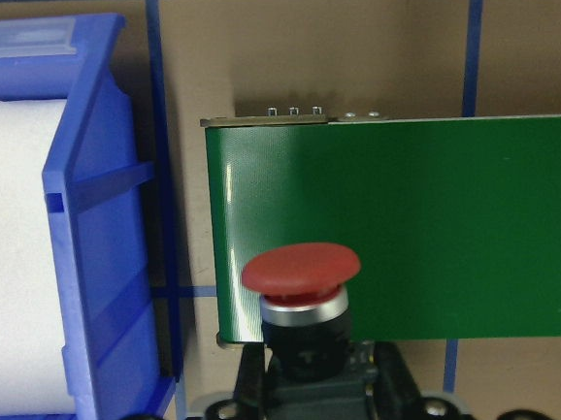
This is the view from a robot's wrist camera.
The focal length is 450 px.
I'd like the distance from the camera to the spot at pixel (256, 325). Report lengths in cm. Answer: Its depth is about 31.2 cm.
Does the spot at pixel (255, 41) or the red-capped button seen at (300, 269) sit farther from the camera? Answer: The spot at pixel (255, 41) is further.
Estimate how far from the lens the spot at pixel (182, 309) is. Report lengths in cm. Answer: Approximately 39.2 cm.
